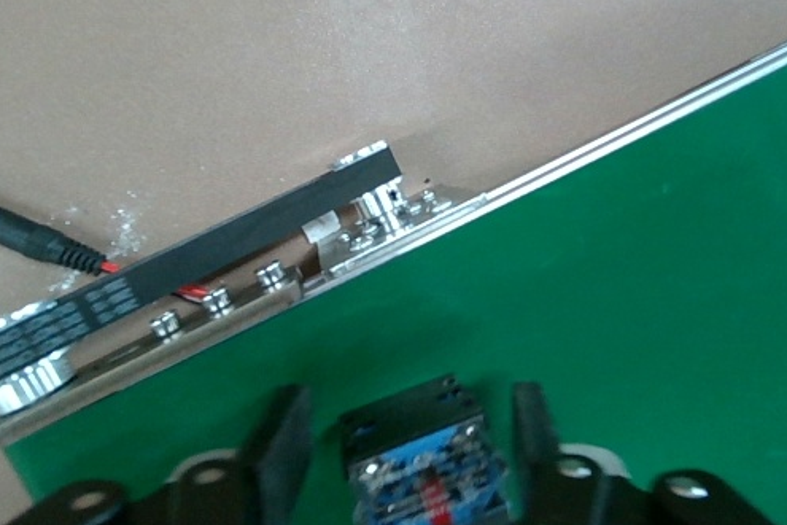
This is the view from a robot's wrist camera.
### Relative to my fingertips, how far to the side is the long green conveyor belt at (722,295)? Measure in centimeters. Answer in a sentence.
The off-center distance of the long green conveyor belt at (722,295) from the gripper centerline is 9.4 centimeters right.

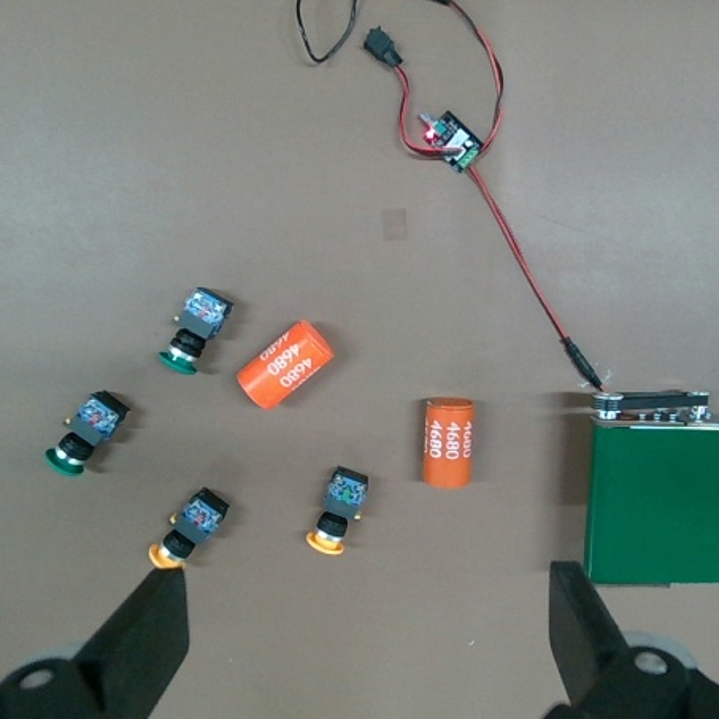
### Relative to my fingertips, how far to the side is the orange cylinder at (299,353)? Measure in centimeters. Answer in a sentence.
The off-center distance of the orange cylinder at (299,353) from the gripper centerline is 9.3 centimeters left.

